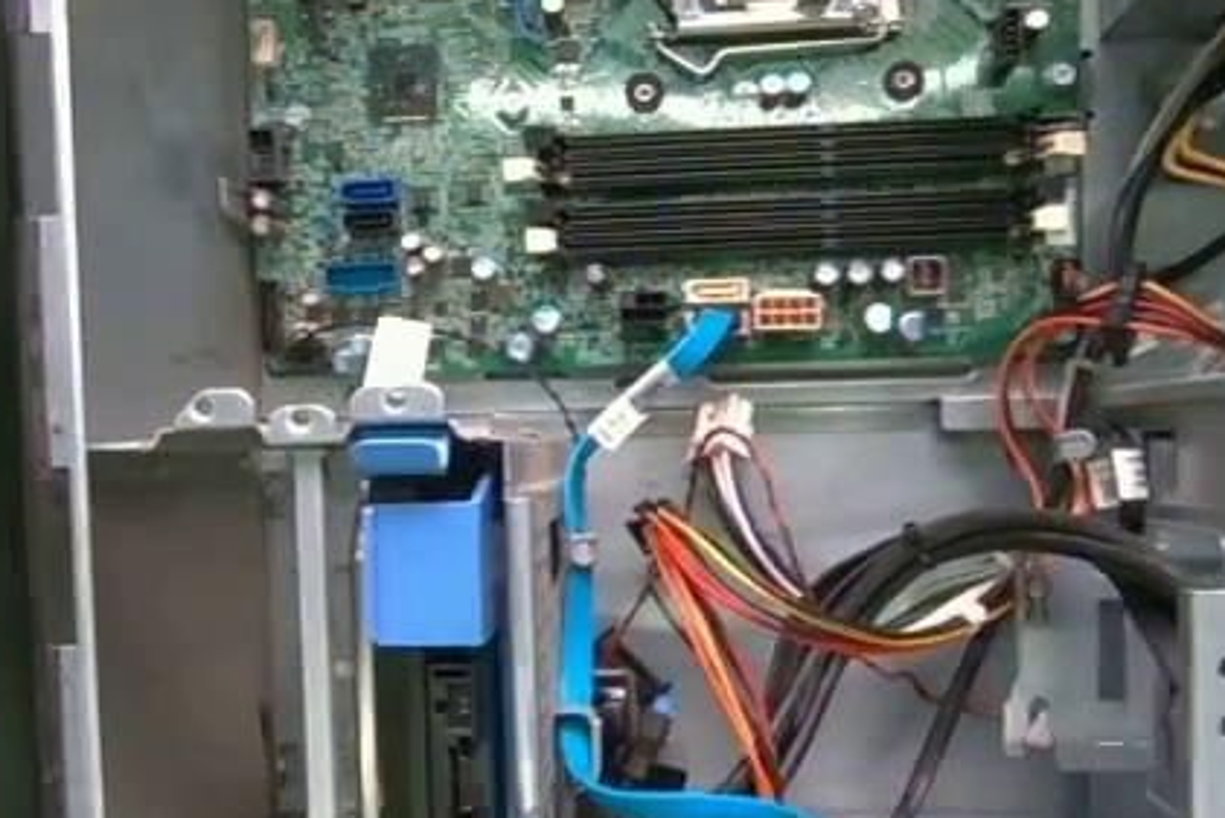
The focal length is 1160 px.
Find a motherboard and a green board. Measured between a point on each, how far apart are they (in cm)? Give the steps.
Motherboard: pixel (618, 56), depth: about 34.9 cm
Green board: pixel (426, 80), depth: about 35.3 cm
Offset in the image plane: about 5.9 cm
Depth offset = 35.3 - 34.9 = 0.4 cm
Straight-line distance = sqrt(offset in the image plane^2 + depth offset^2) = sqrt(5.9^2 + 0.4^2) = 5.9 cm
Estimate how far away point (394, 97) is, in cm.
35.5
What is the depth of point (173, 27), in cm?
31.4
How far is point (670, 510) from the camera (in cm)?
33.3
